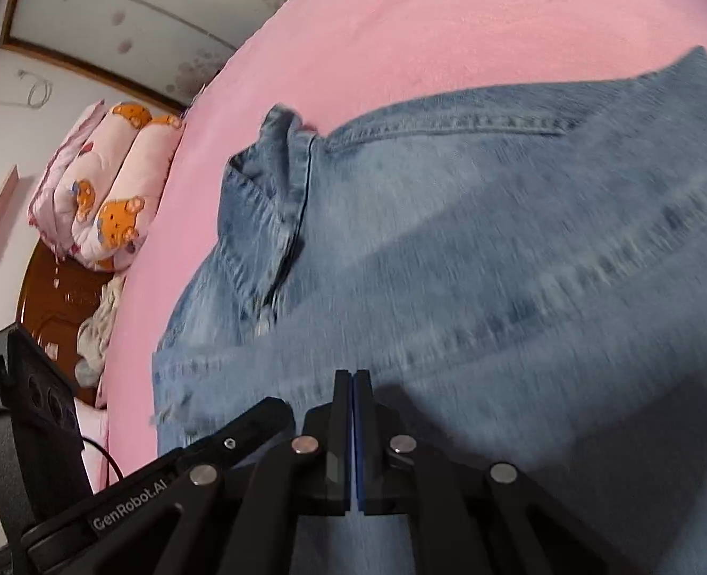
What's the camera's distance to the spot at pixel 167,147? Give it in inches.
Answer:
Roughly 42.5 inches
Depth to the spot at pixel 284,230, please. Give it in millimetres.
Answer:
Roughly 225 millimetres
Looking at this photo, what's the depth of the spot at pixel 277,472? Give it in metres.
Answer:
Roughly 0.067 metres
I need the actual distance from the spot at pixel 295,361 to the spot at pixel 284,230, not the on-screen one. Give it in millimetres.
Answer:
Roughly 94 millimetres
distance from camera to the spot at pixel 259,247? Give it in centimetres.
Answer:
Roughly 25.7 centimetres
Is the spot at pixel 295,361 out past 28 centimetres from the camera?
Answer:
No
